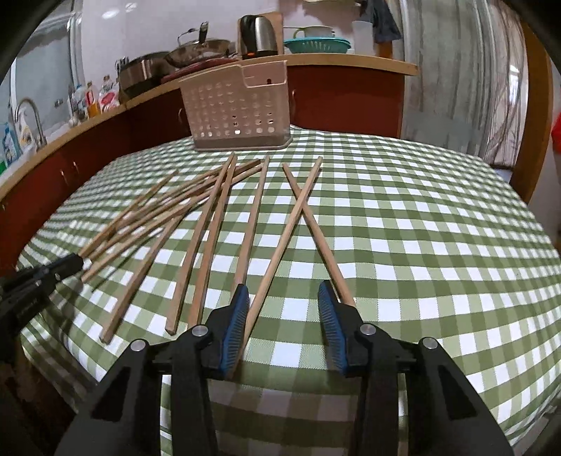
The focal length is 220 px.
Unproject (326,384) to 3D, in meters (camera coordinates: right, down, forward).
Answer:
(0.022, 0.074, 0.088)

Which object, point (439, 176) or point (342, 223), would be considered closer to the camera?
point (342, 223)

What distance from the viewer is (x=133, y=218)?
0.21 metres

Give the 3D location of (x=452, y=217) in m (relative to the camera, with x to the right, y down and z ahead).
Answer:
(0.175, -0.019, 0.170)

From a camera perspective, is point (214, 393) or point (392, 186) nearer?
point (214, 393)

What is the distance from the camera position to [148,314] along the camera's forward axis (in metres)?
0.12

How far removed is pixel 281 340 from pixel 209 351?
51 mm

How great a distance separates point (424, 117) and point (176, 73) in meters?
1.47

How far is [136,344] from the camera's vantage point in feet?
0.20

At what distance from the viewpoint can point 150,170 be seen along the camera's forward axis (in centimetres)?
33.1

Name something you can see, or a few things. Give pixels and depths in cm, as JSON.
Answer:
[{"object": "checked worktop", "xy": [421, 246], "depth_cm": 14.9}, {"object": "perforated holder", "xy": [238, 105], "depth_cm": 27.9}]

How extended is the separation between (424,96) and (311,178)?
1.44 meters

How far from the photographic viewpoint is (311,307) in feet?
0.40

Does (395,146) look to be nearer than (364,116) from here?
Yes

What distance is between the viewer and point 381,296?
0.12m

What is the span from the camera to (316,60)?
44.9 centimetres

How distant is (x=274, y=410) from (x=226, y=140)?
36.1 centimetres

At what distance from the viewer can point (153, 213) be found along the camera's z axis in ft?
0.67
